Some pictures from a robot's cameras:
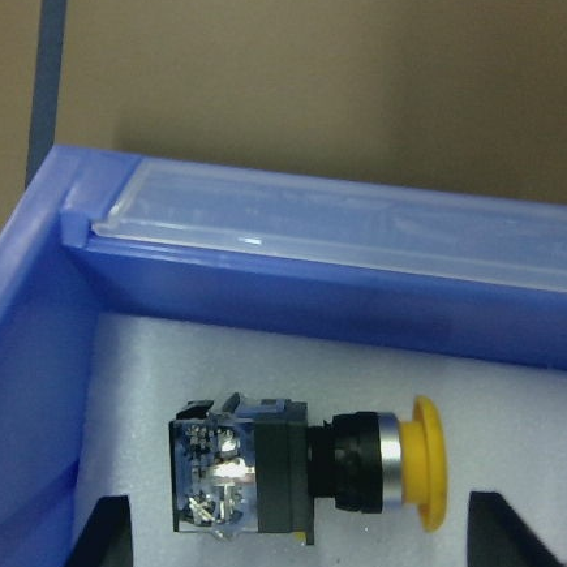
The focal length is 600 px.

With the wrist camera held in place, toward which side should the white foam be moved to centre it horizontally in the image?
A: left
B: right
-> A
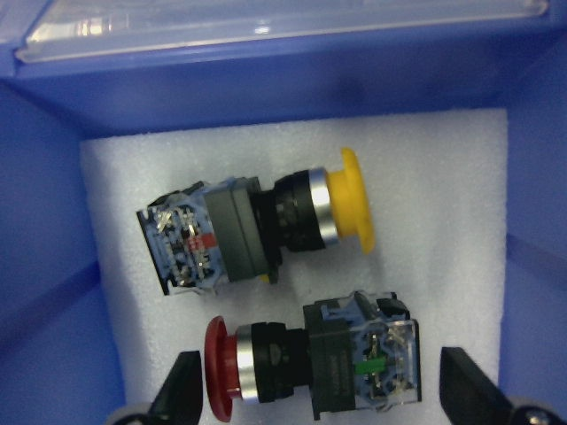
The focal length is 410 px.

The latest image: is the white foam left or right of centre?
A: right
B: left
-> A
